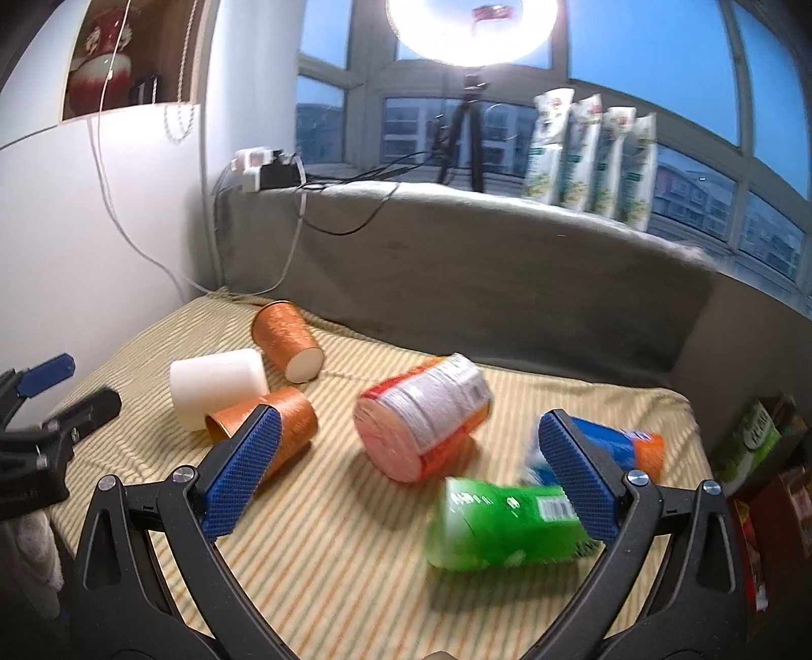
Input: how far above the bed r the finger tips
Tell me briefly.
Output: The tips are 14.1 centimetres up.
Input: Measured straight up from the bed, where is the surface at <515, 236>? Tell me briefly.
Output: It's 15.4 centimetres up.
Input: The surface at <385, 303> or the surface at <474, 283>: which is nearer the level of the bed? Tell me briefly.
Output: It's the surface at <385, 303>.
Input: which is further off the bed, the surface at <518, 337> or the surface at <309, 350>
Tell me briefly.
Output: The surface at <309, 350> is higher.
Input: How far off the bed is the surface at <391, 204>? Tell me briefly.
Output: It's 17.3 centimetres up.
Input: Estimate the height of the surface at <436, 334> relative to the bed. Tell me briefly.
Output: It's 0.0 centimetres up.
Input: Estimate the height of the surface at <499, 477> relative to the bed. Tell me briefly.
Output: It's 0.0 centimetres up.
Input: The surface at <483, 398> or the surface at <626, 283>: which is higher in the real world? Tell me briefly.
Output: The surface at <626, 283> is higher.
